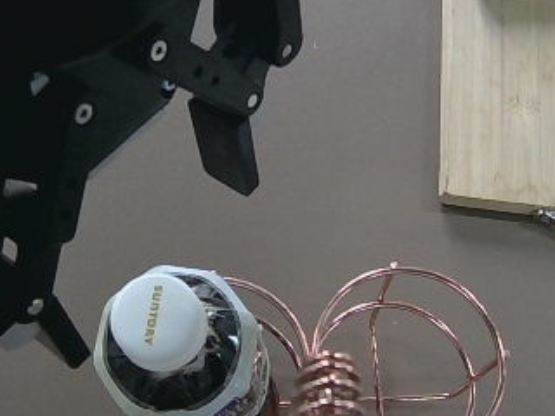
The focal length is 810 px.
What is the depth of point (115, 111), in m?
0.207
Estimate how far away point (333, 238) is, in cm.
50.6
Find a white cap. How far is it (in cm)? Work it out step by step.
Pixel: (158, 321)
Edge pixels: (129, 282), (188, 361)
Size in the image = sqrt((188 - 129)^2 + (361 - 282)^2) = 99 px
True size ≈ 3.8 cm
Distance = focal length * true size / size in the image = 810 * 3.8 / 99 = 31.1 cm
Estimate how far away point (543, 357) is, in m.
0.485
